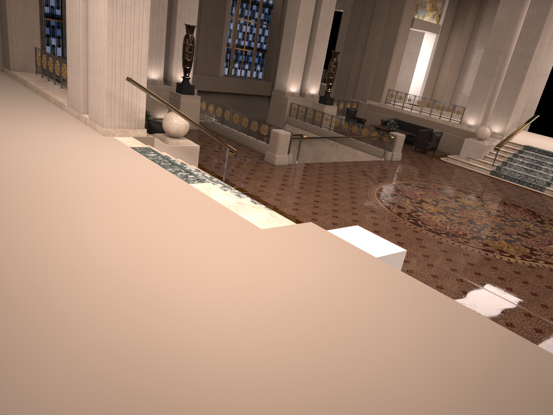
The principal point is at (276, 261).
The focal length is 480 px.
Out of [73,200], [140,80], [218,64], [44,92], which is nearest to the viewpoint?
[73,200]

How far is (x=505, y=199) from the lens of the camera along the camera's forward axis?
42.2 ft

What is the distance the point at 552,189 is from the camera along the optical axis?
14349mm

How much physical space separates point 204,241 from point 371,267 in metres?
1.69

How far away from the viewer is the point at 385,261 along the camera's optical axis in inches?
221

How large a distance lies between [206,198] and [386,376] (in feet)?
11.3

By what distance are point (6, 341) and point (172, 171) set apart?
4.16 m

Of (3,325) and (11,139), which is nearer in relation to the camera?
(3,325)

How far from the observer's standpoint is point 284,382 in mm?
2958

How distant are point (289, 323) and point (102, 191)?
309cm

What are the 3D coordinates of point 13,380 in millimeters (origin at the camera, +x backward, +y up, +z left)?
(-2591, -645, 1431)

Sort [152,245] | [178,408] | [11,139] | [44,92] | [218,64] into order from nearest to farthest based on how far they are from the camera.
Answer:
[178,408] → [152,245] → [11,139] → [44,92] → [218,64]

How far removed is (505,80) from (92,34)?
46.6ft

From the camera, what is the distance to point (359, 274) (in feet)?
15.0

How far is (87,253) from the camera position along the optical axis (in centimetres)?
405

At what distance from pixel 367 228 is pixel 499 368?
5.46 m

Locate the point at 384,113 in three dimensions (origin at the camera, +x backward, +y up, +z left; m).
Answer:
(-20.19, 6.29, -4.57)

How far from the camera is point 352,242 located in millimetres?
5739

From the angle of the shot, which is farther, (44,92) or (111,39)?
(44,92)

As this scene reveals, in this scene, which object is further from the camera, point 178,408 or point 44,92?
point 44,92

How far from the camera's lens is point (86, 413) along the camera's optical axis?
2468 millimetres

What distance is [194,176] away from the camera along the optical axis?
6.56 m

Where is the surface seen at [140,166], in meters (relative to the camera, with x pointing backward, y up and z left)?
(-6.60, 1.33, 1.88)
